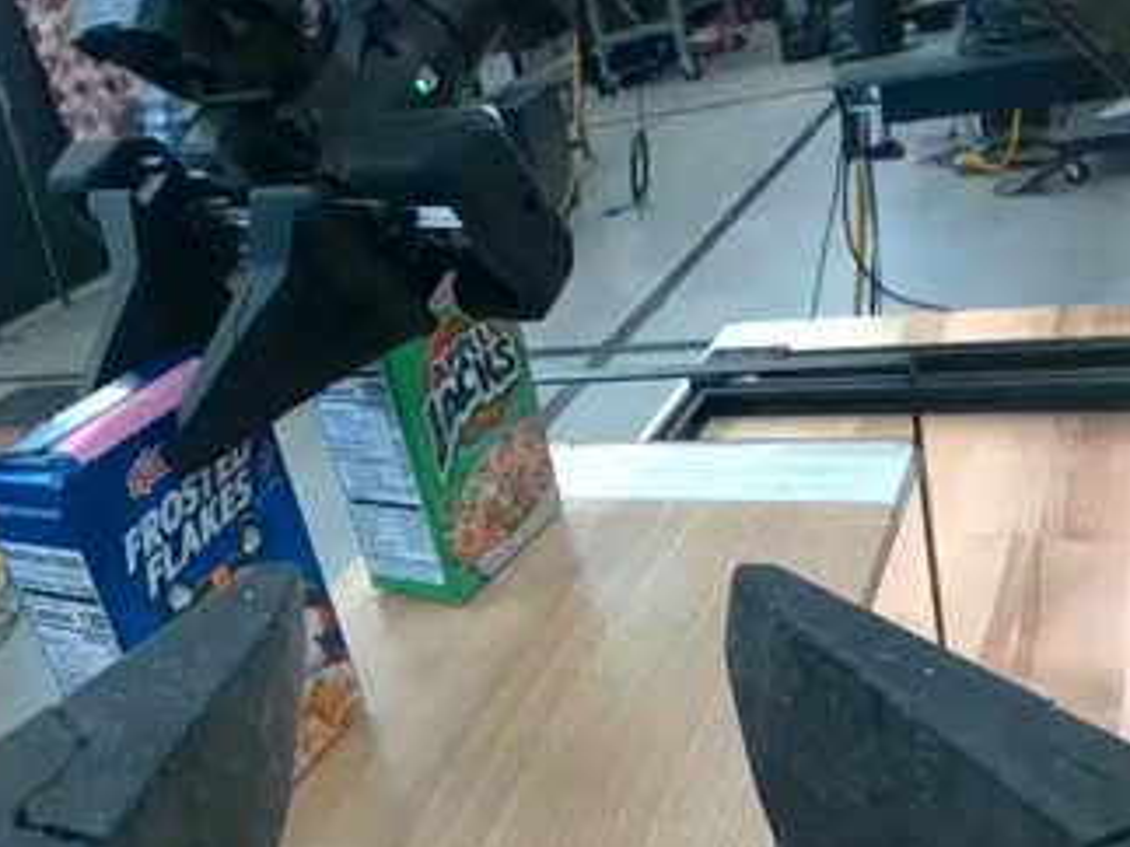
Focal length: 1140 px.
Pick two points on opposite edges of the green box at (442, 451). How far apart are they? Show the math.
Physical size ~ 7.9 cm
Opposite edges: (344, 482), (542, 420)
Size in pixels = sqrt((542 - 344)**2 + (482 - 420)**2) = 207 px
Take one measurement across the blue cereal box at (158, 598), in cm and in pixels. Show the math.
Physical size ~ 7.9 cm
Opposite edges: (47, 649), (305, 533)
Size in pixels = sqrt((305 - 47)**2 + (649 - 533)**2) = 283 px
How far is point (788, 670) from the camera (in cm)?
9.3
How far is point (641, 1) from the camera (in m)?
6.00
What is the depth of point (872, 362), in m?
0.81
